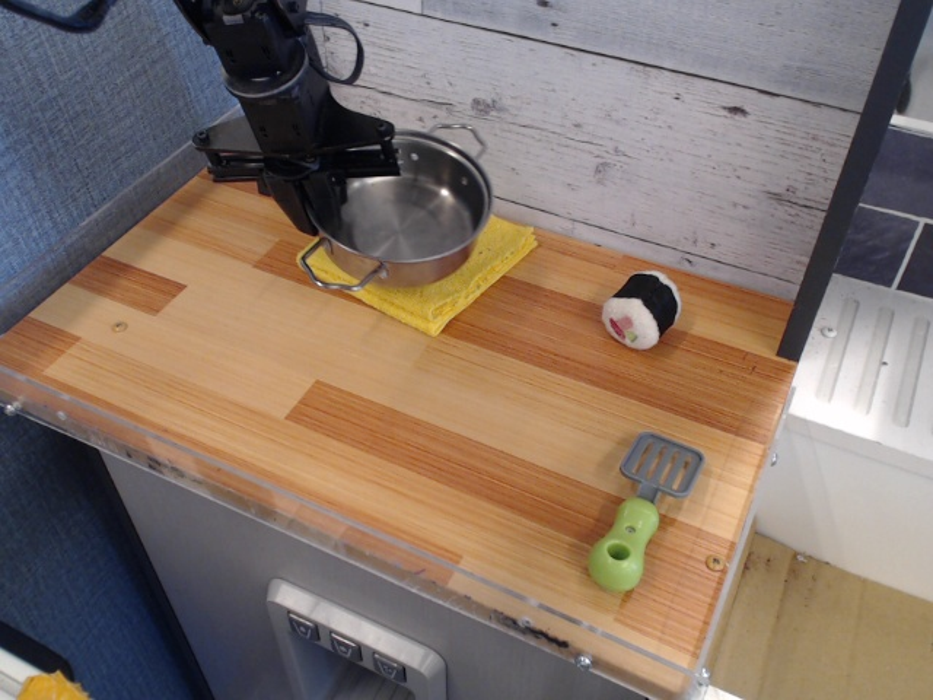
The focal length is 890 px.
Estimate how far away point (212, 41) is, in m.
0.39
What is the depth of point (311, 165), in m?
0.45
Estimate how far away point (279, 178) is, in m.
0.45
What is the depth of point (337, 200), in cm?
46.1
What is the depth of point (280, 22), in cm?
38.7
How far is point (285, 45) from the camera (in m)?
0.39
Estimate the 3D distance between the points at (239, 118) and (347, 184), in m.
0.07
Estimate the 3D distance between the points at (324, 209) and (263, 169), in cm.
3.8
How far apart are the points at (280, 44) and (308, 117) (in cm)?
4.5
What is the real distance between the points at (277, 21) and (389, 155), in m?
0.09
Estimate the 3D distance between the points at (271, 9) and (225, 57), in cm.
3.1
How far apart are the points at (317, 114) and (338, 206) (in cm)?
5.0
